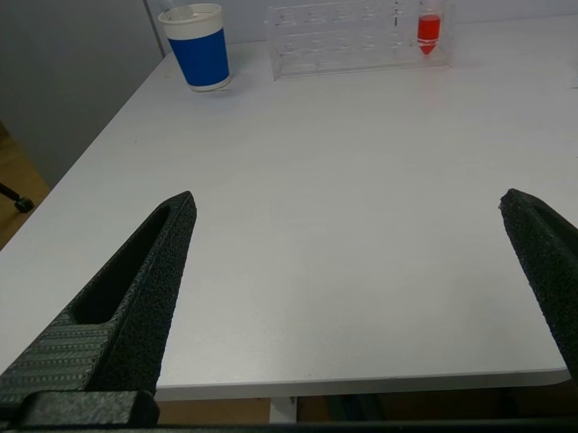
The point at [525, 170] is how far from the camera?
32.0 cm.
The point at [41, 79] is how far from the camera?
84.7 cm.
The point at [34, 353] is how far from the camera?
7.2 cm.
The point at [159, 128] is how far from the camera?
47.2 cm.
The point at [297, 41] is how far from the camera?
58.8 cm.
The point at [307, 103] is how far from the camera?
46.6 cm.
